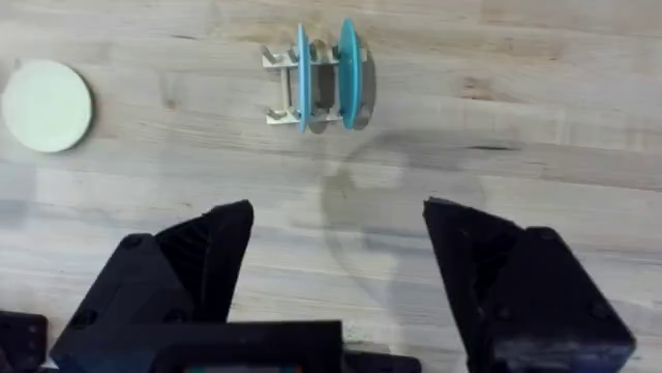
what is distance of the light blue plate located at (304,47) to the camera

about 36.8 centimeters

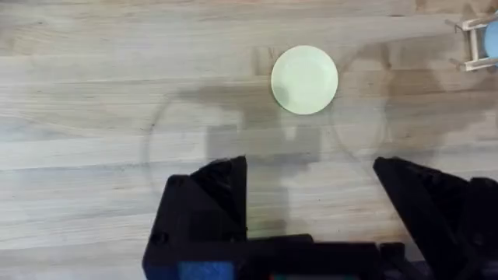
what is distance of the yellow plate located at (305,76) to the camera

about 48.3 centimeters

